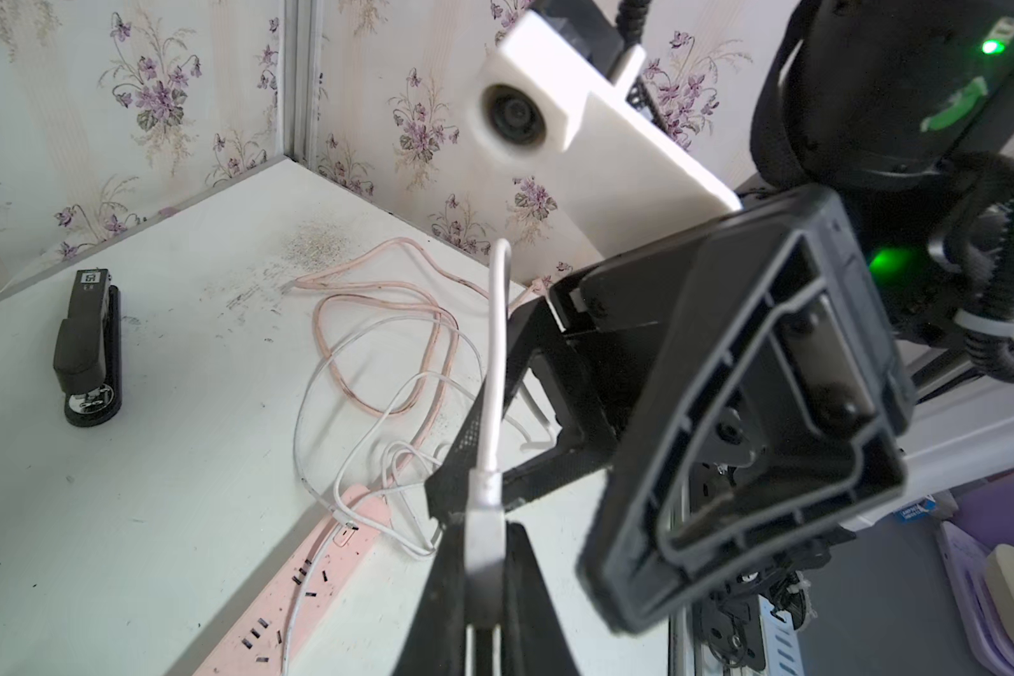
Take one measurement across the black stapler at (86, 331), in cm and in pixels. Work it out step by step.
True span ≈ 14.9 cm
Edges: (85, 269), (88, 427)
Apparent span = √((88 − 85)² + (427 − 269)²) = 158 px
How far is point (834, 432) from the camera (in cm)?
9.4
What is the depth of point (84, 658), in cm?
27.7
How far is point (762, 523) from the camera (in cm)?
8.9
